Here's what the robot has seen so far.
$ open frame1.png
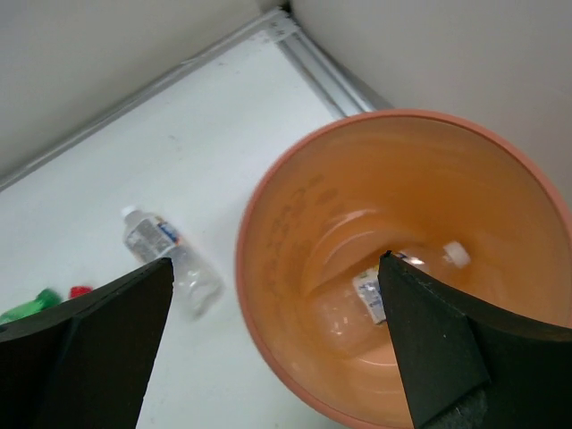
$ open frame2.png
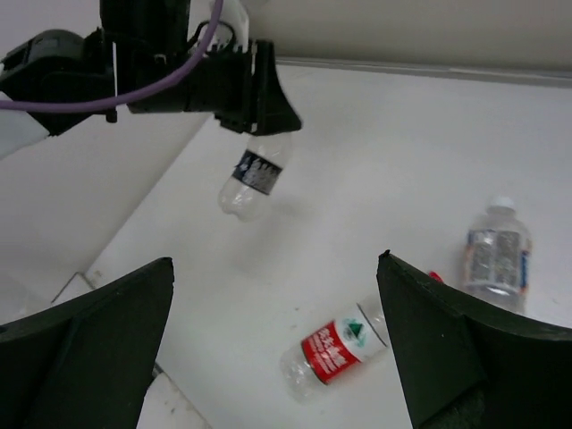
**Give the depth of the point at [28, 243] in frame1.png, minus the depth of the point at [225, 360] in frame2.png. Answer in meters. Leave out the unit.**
0.095

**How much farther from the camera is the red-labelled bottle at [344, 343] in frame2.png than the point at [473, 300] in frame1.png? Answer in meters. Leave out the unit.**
0.322

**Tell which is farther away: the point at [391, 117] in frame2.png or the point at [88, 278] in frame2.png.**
point at [88, 278] in frame2.png

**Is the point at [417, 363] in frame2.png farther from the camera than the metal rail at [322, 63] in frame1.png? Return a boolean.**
False

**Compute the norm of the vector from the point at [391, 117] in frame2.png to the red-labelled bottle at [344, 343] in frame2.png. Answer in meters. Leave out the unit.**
0.422

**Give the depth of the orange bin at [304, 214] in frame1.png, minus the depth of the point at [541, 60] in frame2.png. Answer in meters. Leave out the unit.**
-0.187

